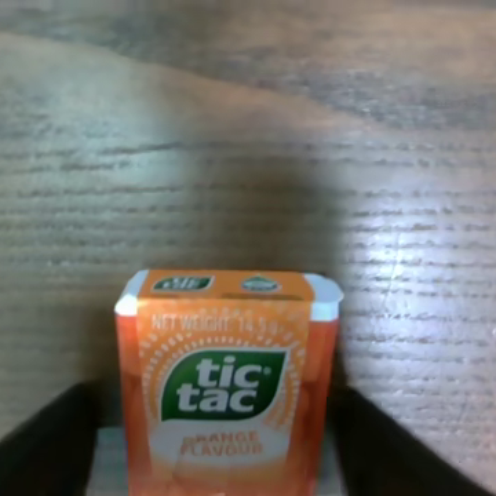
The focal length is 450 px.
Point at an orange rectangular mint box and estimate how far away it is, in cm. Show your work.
Pixel: (226, 331)
Endpoints: (122, 381), (328, 384)
Span in the image = √((328 − 122)² + (384 − 381)²) = 206 px
Physical span ≈ 3.7 cm
Depth = focal length × physical span / span in the image = 450 × 3.7 / 206 = 8.1 cm
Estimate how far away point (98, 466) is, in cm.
10.1
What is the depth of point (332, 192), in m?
0.08
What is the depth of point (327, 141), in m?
0.08
